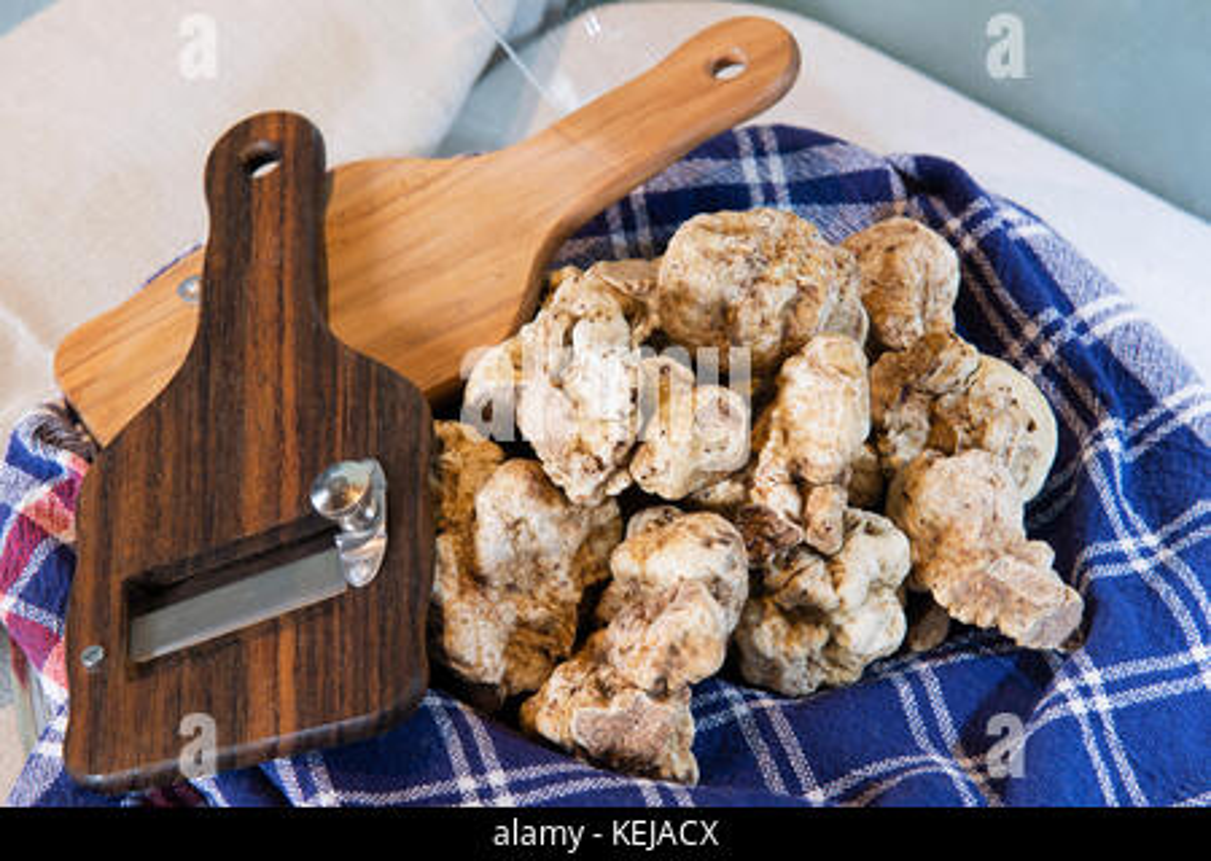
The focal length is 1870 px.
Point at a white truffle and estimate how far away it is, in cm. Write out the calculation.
Pixel: (509, 566)
Opposite edges: (493, 445), (518, 692)
Size in the image = √((518 - 493)² + (692 - 445)²) = 248 px
Actual size ≈ 8.0 cm
Distance from the camera = focal length × actual size / size in the image = 1870 × 8.0 / 248 = 60.3 cm
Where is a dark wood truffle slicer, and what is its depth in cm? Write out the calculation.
Pixel: (254, 512)
Opposite edges: (216, 765), (308, 125)
Size in the image = √((308 - 216)² + (765 - 125)²) = 647 px
Actual size ≈ 20.7 cm
Distance from the camera = focal length × actual size / size in the image = 1870 × 20.7 / 647 = 59.8 cm
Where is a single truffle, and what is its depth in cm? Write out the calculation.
Pixel: (649, 647)
Opposite edges: (596, 760), (711, 515)
Size in the image = √((711 - 596)² + (760 - 515)²) = 271 px
Actual size ≈ 8.2 cm
Distance from the camera = focal length × actual size / size in the image = 1870 × 8.2 / 271 = 56.6 cm
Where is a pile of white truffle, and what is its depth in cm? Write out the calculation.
Pixel: (733, 485)
Opposite edges: (437, 593), (1023, 378)
Size in the image = √((1023 - 437)² + (593 - 378)²) = 624 px
Actual size ≈ 20.0 cm
Distance from the camera = focal length × actual size / size in the image = 1870 × 20.0 / 624 = 59.9 cm
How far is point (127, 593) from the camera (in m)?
0.598
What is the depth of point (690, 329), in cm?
61.2
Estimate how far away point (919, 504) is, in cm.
60.7
